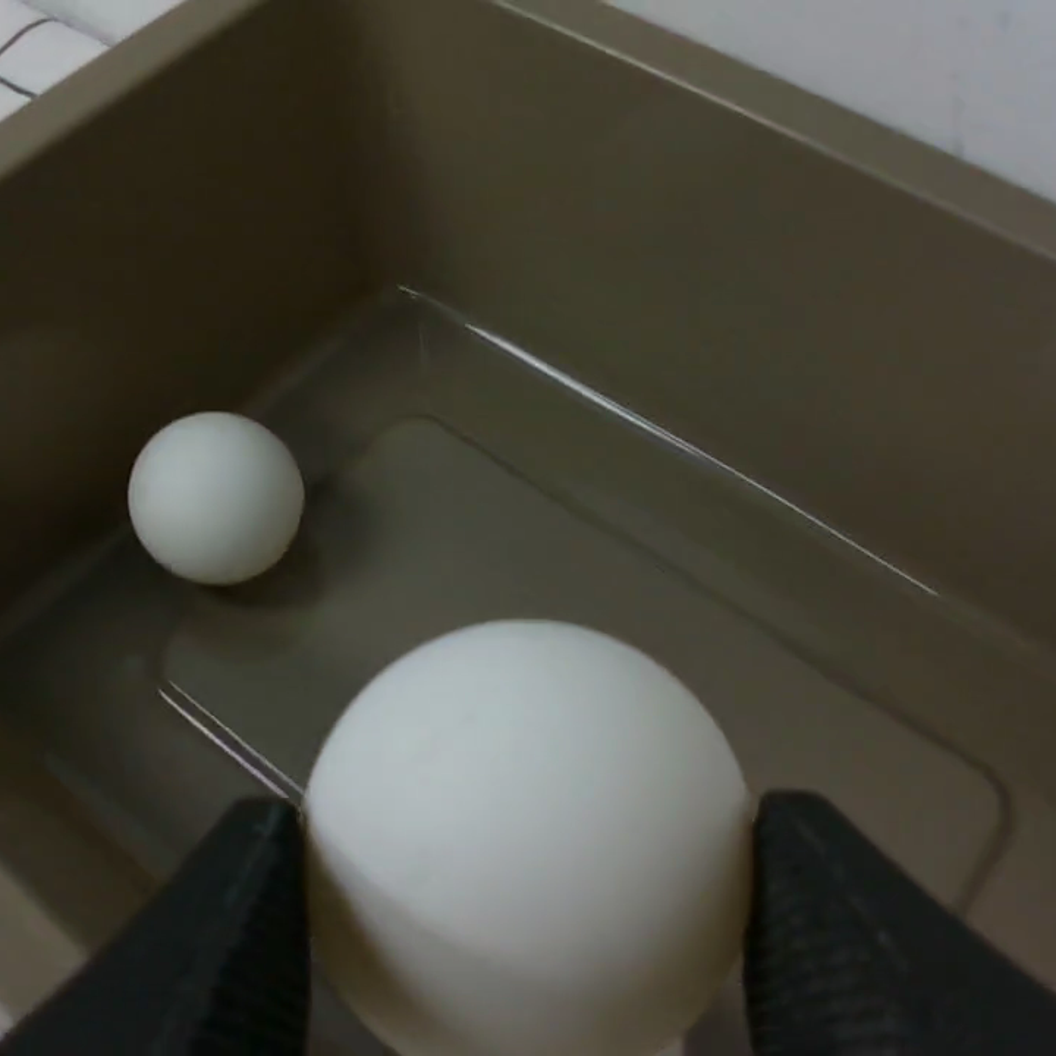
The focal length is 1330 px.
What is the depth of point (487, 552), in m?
0.320
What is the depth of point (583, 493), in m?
0.331
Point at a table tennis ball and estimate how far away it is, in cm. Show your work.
Pixel: (528, 808)
Endpoints: (308, 838), (748, 838)
Size in the image = 748 − 308 = 440 px
True size ≈ 3.6 cm
Distance from the camera = focal length × true size ÷ size in the image = 1330 × 3.6 ÷ 440 = 10.9 cm
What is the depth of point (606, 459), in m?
0.337
